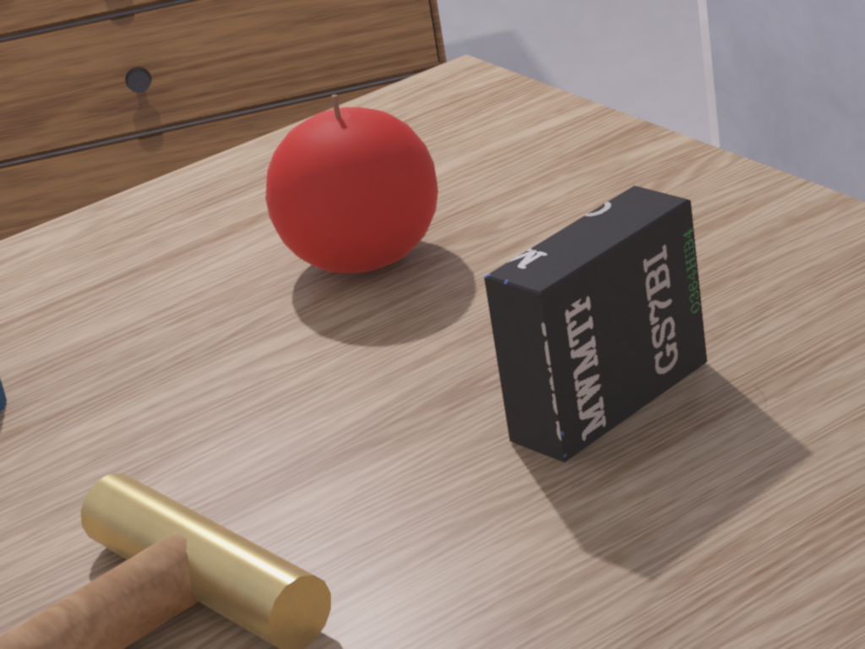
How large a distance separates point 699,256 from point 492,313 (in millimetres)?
169

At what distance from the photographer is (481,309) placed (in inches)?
34.82

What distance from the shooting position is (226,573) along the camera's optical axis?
27.40 inches

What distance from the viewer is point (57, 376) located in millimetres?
889

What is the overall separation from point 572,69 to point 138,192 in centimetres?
196.7

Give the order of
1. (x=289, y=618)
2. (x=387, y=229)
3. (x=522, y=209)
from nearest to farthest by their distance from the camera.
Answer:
(x=289, y=618) < (x=387, y=229) < (x=522, y=209)

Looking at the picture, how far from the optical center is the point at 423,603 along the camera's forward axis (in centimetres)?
70.5

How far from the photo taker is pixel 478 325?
872 mm

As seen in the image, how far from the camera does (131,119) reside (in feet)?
7.33

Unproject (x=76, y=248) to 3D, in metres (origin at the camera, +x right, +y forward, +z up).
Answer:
(-0.171, 1.002, 0.036)

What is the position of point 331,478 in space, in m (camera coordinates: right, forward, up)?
(-0.038, 0.784, -0.058)

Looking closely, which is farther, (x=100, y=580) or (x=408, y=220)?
(x=408, y=220)

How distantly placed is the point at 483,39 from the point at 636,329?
2.39m

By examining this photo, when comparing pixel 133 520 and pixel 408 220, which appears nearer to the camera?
pixel 133 520

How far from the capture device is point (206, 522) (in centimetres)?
72.2

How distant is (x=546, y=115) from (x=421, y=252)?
152 mm

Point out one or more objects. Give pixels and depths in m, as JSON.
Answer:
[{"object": "hammer", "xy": [173, 578], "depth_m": 0.705}]

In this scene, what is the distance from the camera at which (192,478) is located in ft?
2.62
